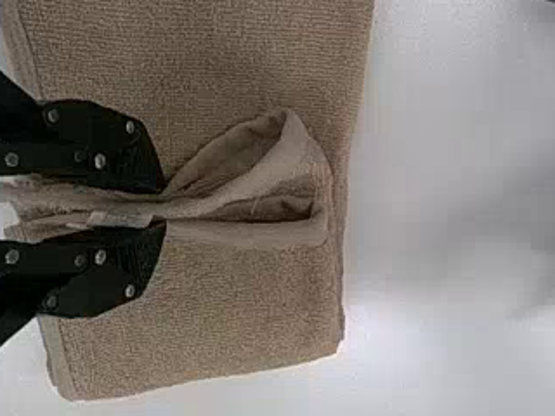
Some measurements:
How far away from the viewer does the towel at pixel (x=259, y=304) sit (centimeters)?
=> 25.5 centimeters
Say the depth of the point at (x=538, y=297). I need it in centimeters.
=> 32.0 centimeters
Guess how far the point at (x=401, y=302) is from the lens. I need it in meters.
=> 0.294 meters
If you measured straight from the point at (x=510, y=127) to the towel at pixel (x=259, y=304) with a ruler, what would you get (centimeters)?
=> 21.3 centimeters
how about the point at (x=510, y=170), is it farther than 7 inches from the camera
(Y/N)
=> Y
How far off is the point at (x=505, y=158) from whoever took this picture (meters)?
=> 0.263 meters
